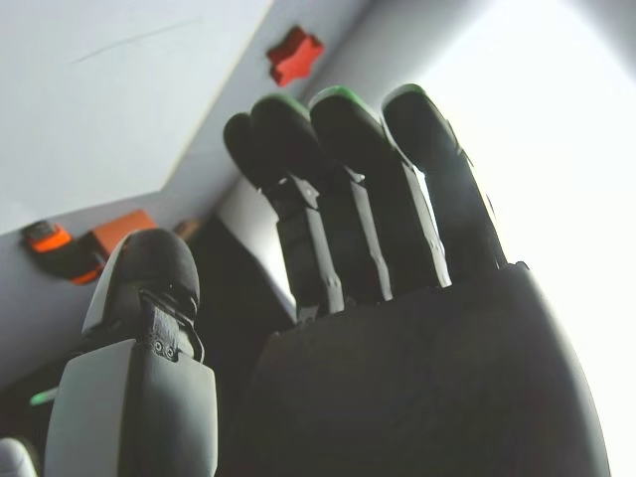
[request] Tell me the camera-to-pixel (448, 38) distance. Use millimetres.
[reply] 297 millimetres.
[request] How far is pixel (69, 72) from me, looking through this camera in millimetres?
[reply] 150 millimetres.
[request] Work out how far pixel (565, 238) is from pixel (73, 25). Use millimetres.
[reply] 415 millimetres.
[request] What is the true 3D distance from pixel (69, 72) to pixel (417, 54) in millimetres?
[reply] 289 millimetres.
